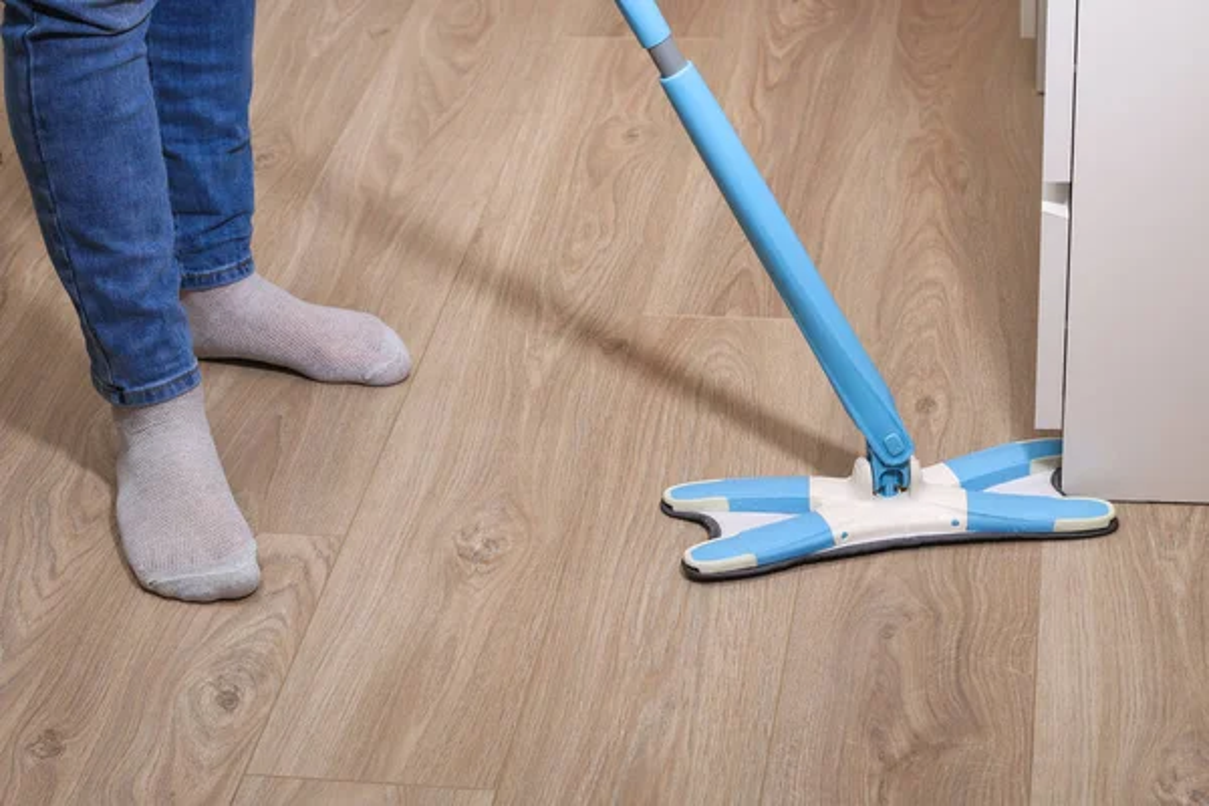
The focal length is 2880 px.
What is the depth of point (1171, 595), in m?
2.297
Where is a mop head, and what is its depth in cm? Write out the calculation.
Pixel: (881, 520)
Endpoints: (672, 516), (1111, 504)
Apparent span = sqrt((1111 - 672)**2 + (516 - 504)**2) = 439 px
Actual span ~ 36.0 cm
Depth = focal length * actual span / apparent span = 2880 * 36.0 / 439 = 236.2 cm
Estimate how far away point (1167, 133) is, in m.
2.193
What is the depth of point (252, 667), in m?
2.320
